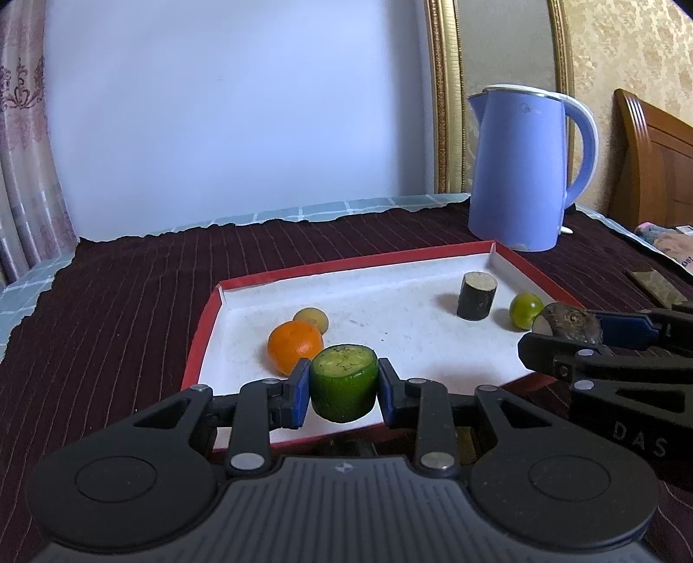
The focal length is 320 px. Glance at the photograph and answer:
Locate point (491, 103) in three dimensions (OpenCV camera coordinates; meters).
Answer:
(0.201, -0.251, 0.356)

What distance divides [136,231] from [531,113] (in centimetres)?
106.3

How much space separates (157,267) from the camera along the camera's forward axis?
0.430 m

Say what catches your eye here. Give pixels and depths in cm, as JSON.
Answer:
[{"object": "green lime", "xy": [526, 310], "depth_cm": 24.8}, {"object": "small tan fruit", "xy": [311, 319], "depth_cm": 26.2}, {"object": "red-rimmed white tray", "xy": [346, 265], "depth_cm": 32.8}, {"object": "dark striped cloth", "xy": [129, 295], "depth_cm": 36.5}]

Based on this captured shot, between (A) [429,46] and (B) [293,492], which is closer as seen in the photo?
(B) [293,492]

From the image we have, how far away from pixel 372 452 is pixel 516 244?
14.53 inches

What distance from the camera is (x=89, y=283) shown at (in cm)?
40.8

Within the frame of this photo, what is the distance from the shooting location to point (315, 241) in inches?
18.05

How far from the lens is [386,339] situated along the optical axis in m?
0.270

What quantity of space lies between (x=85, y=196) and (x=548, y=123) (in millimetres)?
1236

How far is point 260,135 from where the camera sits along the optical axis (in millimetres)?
764

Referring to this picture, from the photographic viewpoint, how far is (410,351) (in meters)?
0.254

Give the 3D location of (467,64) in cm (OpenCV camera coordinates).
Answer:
(29.1, -52.5, 58.8)

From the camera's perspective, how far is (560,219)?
1.328 ft

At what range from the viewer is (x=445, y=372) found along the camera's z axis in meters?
0.232

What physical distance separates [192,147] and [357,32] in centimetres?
54.0

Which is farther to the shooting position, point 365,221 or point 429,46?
point 429,46

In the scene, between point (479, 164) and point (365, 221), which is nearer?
point (479, 164)
